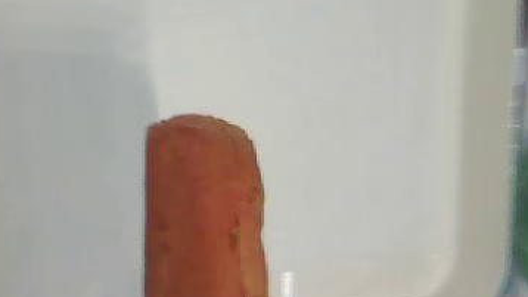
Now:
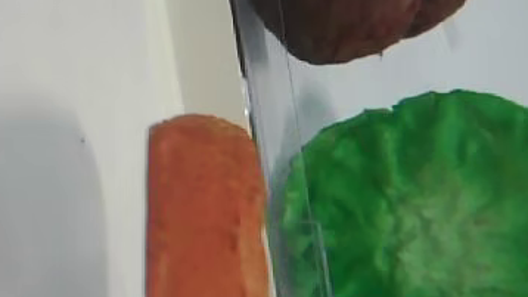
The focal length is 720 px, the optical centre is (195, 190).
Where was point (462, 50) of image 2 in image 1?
out of view
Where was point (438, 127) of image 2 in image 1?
out of view
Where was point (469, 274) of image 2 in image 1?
out of view
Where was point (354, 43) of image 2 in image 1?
out of view
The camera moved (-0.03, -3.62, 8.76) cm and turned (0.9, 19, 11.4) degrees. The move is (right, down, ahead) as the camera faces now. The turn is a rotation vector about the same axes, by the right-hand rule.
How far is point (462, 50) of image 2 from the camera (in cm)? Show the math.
Match in image 1: out of view, so can't triangulate
Depth by eye ≈ 41.3 cm
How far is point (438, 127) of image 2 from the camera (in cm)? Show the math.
Match in image 1: out of view, so can't triangulate
Depth by eye ≈ 25.6 cm
